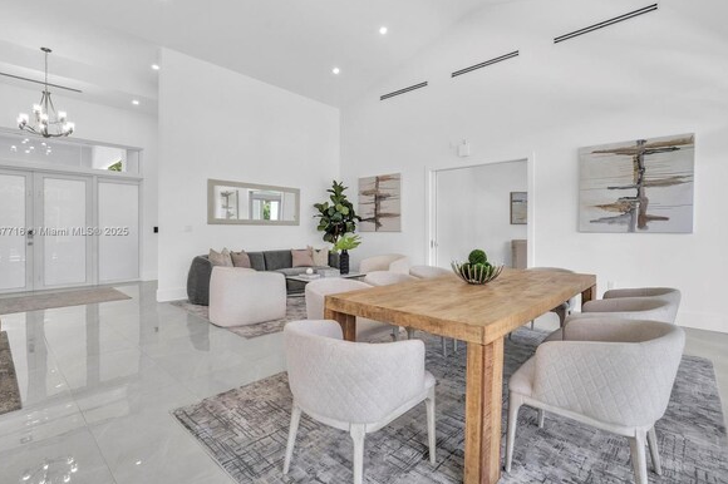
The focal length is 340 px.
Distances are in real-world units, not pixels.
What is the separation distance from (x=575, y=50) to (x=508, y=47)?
0.92 metres

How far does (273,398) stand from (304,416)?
12.6 inches

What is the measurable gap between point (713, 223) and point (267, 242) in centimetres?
625

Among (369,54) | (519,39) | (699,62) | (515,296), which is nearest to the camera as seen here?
(515,296)

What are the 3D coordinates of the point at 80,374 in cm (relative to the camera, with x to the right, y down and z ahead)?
(-212, 99, 265)

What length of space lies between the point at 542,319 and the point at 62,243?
8007mm

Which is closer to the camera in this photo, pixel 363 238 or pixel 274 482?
pixel 274 482

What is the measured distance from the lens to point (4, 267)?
19.3ft

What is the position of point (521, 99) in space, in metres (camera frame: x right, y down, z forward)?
(2.26, -2.04, 4.83)

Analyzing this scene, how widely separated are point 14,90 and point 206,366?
6.38m

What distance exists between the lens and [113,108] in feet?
22.1

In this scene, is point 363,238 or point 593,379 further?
point 363,238

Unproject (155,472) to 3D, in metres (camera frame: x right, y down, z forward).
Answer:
(-0.94, 1.04, 1.61)

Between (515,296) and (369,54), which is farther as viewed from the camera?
(369,54)

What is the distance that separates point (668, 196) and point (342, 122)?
5752 mm

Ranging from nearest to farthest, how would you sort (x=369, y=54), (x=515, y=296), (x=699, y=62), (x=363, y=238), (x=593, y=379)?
(x=593, y=379), (x=515, y=296), (x=699, y=62), (x=369, y=54), (x=363, y=238)

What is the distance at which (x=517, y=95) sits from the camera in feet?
16.0

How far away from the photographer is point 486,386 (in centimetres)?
138

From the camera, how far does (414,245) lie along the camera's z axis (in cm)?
624

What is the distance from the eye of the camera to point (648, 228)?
156 inches

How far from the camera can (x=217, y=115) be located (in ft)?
18.6

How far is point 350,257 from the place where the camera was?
734cm

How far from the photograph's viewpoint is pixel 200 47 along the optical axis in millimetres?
5146
